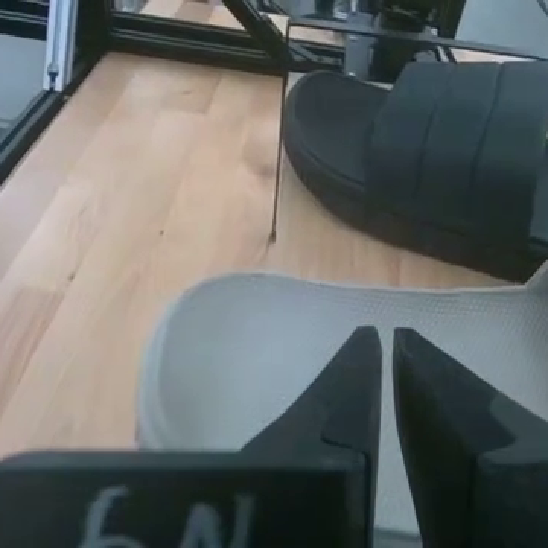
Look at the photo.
(1) Teleop here, how wide is the slide strap at 457,142 so I can set the jaws? (in inches)
Solution: 2.7in
(2) the depth at the slide strap at 457,142? (in inches)
Solution: 7.9in
(3) What's the 3D distance the slide strap at 457,142 to the black slide at 426,159? (in inches)
Solution: 0.6in
(4) How far away from the viewer does the black slide at 426,159 sit? (in inches)
Solution: 7.9in
